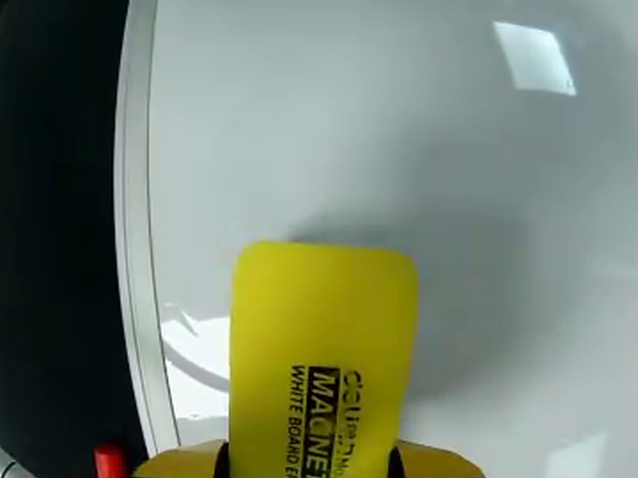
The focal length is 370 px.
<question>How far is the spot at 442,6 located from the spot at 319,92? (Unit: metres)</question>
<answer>0.088 m</answer>
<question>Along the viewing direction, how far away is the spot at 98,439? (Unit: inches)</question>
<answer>5.7 in</answer>
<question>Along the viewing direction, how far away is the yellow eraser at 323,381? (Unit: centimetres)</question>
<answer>8.4 cm</answer>
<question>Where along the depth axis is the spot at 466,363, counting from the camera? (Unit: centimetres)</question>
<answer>14.4 cm</answer>
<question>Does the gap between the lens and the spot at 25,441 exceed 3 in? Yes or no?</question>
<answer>Yes</answer>
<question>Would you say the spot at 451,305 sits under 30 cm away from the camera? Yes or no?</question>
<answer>Yes</answer>
